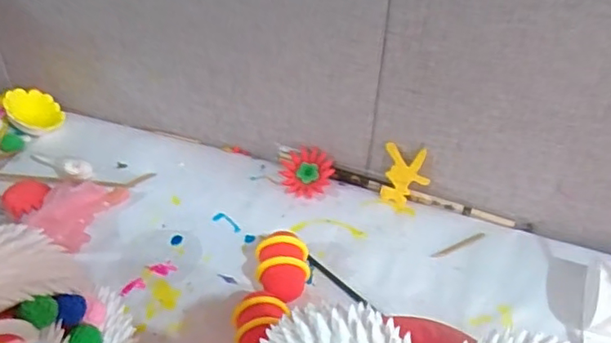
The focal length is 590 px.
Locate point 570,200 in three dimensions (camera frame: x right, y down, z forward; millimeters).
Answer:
(215, 24, 477)

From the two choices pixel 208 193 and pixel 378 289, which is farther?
pixel 208 193

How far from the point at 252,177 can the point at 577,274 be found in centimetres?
28.6

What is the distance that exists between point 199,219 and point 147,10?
7.43 inches

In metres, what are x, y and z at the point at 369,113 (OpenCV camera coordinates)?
(0.055, -0.049, 0.501)

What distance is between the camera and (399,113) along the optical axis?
0.489 meters

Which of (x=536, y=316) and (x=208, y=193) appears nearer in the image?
(x=536, y=316)

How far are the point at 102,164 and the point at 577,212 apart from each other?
0.420 metres

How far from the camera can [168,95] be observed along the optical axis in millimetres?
563

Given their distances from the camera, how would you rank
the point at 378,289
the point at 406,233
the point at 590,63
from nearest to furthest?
the point at 590,63 → the point at 378,289 → the point at 406,233

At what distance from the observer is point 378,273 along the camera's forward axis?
0.468m

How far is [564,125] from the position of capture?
441 millimetres

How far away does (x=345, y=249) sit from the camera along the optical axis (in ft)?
1.589

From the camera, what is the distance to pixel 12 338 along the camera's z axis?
31.2 centimetres

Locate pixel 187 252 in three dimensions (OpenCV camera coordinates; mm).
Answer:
(-96, 66, 480)

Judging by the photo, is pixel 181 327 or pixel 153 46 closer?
pixel 181 327

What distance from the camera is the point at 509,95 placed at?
0.441 meters

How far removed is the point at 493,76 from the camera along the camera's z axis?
1.432 ft

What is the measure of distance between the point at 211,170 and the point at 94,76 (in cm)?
15.5

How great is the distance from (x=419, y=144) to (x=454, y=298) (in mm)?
131

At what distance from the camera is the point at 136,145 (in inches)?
22.81

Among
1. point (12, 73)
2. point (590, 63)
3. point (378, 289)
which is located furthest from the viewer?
point (12, 73)

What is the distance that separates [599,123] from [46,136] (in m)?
0.493
